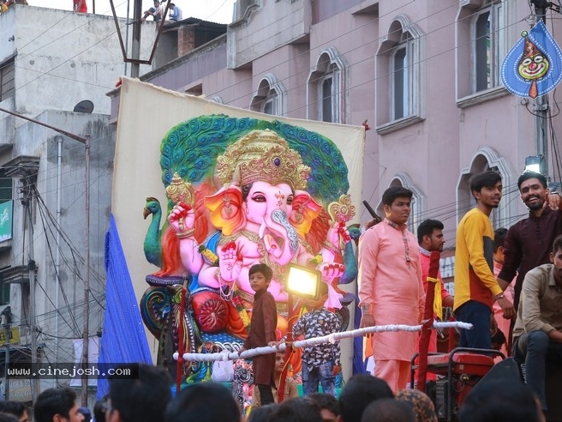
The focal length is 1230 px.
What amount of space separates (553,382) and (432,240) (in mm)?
3023

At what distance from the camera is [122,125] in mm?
14880

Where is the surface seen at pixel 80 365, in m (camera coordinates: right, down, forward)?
(-2.89, 2.22, 17.68)

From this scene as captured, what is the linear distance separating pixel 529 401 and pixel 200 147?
10755 mm

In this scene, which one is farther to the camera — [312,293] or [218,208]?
[218,208]

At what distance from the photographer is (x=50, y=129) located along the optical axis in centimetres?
3977

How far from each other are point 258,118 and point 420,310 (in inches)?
219

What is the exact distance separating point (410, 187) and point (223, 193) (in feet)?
32.0

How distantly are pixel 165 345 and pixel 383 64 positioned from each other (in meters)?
12.2

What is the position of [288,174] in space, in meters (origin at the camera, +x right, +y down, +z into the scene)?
(0.09, -0.45, 15.10)

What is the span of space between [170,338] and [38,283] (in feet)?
87.5

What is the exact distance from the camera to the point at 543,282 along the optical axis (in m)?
8.42

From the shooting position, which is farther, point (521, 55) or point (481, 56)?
point (481, 56)

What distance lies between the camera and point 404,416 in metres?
5.24

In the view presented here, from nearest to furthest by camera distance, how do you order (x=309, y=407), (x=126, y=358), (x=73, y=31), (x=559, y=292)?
(x=309, y=407)
(x=559, y=292)
(x=126, y=358)
(x=73, y=31)

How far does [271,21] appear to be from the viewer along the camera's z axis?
2839 cm

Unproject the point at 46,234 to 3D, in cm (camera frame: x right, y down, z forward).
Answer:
(-745, 75, 3911)

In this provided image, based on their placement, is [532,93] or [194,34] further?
[194,34]

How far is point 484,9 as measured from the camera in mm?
22099

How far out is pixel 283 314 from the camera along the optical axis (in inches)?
570

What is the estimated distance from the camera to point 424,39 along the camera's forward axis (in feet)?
76.4

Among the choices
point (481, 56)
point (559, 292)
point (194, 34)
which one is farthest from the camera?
point (194, 34)

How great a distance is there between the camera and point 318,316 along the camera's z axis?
1157 centimetres
